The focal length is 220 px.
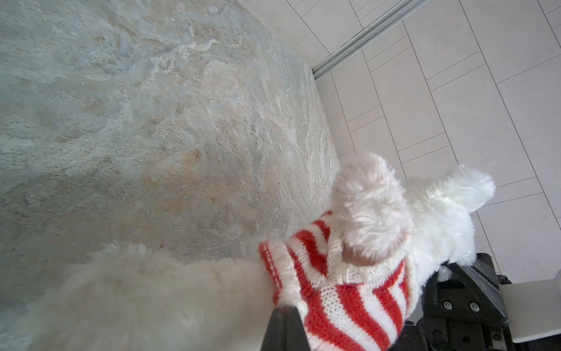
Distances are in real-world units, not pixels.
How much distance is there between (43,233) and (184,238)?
0.11m

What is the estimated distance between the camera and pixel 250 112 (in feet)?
1.46

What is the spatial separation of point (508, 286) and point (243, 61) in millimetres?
527

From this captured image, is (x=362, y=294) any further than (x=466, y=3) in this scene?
No

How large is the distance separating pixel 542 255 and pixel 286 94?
72.9cm

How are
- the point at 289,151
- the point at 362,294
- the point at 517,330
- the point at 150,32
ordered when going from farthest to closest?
the point at 289,151
the point at 150,32
the point at 517,330
the point at 362,294

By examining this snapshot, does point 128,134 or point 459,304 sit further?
point 128,134

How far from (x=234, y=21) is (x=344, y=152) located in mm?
511

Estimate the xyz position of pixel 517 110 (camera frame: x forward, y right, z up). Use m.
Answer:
(0.562, 0.599, 0.151)

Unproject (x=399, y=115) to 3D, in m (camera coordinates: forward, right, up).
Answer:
(0.720, 0.382, 0.176)

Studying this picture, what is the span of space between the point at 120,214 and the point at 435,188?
28.6 centimetres

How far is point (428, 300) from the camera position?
218 millimetres

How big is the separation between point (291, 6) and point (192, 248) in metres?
0.64

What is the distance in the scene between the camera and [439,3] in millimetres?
676

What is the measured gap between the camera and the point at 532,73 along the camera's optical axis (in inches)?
21.78

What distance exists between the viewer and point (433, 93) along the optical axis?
670mm

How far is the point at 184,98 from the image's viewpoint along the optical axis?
1.069ft

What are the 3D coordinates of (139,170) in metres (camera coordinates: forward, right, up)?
(0.243, -0.152, 0.004)

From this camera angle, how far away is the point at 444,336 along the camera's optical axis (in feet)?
0.68

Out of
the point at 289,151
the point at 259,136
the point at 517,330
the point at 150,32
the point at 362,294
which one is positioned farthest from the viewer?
the point at 289,151

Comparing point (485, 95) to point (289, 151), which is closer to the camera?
point (289, 151)

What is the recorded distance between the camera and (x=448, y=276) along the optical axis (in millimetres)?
208

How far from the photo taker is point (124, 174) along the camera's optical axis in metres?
0.23
